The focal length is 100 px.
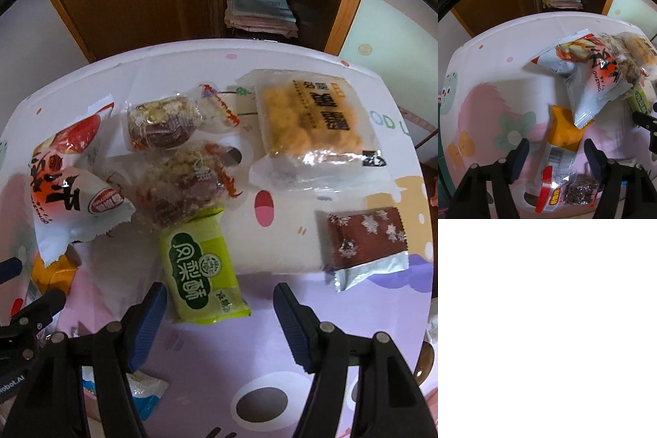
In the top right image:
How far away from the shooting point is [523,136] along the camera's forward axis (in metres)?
0.13

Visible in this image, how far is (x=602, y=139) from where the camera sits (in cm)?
12.4

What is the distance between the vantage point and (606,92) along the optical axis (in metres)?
0.09

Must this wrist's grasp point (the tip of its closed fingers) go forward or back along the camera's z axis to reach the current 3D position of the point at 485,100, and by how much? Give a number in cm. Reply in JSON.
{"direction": "forward", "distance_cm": 2.0}

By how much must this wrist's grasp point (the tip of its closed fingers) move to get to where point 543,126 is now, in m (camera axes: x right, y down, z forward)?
(-0.015, -0.019, 0.006)

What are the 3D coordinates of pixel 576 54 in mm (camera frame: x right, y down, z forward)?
(26, -52, 86)

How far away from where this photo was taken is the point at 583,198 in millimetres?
92

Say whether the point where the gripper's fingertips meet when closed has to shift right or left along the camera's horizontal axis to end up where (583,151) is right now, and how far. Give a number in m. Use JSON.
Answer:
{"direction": "right", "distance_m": 0.038}

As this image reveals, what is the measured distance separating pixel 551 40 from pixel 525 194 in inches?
10.35

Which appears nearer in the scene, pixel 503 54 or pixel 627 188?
pixel 627 188

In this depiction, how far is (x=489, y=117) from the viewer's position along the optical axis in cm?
14.3

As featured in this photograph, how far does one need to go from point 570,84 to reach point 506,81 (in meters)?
0.10

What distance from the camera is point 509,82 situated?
0.15 meters

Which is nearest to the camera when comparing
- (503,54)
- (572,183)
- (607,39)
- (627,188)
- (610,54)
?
(627,188)

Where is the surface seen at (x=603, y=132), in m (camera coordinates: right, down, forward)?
(0.077, 0.031, 0.126)

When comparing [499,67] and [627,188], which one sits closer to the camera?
[627,188]

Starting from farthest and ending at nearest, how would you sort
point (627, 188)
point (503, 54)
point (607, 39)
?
point (503, 54)
point (607, 39)
point (627, 188)

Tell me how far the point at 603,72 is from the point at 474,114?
0.19 m

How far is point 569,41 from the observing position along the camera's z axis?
0.356ft

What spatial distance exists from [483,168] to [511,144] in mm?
68

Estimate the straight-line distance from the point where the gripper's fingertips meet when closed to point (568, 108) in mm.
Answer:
47

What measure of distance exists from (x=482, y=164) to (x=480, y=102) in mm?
104

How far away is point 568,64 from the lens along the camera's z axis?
0.326 feet

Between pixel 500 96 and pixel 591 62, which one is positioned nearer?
pixel 591 62

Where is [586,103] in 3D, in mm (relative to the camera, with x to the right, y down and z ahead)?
(37, -6, 94)

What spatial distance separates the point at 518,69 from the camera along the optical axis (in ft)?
0.50

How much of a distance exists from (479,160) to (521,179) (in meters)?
0.08
